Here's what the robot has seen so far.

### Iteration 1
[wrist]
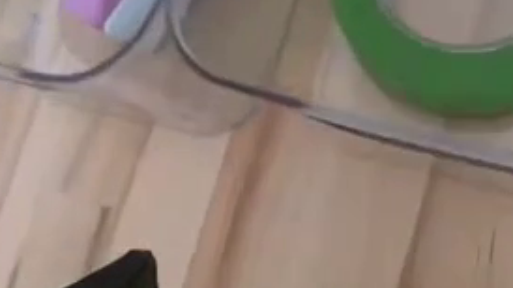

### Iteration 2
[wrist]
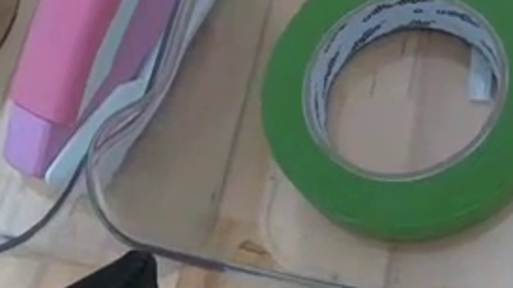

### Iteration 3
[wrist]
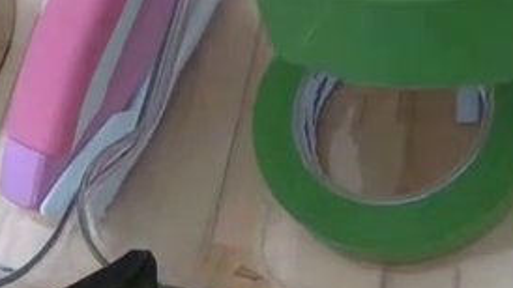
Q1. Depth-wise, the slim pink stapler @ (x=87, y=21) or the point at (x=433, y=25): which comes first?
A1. The slim pink stapler @ (x=87, y=21) and the point at (x=433, y=25) differ in depth, and the closer of them is the point at (x=433, y=25).

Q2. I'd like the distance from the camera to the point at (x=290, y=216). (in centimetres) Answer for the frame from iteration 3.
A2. The point at (x=290, y=216) sits 23.8 cm from the camera.

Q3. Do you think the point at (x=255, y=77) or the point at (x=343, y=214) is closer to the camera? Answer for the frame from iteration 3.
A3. In the depth comparison of the point at (x=255, y=77) and the point at (x=343, y=214), the closer one is the point at (x=343, y=214).

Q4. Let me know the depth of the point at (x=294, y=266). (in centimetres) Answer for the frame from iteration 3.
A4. Relative to the camera, the point at (x=294, y=266) sits at a depth of 25.2 cm.

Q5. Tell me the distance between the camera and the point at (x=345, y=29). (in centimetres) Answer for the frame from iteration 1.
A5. The estimated depth of the point at (x=345, y=29) from the camera is 24.1 cm.

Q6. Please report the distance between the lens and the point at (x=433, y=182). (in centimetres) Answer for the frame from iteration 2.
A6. The distance from the camera to the point at (x=433, y=182) is 21.6 cm.

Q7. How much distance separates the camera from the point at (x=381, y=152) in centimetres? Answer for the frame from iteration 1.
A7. The point at (x=381, y=152) sits 24.6 cm from the camera.

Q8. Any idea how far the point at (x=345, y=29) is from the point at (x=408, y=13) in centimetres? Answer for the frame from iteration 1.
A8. Going straight from the point at (x=345, y=29) to the point at (x=408, y=13) covers 3.5 cm.

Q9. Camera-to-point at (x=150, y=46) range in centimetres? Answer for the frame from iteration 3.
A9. The picture puts the point at (x=150, y=46) at a depth of 29.4 cm.

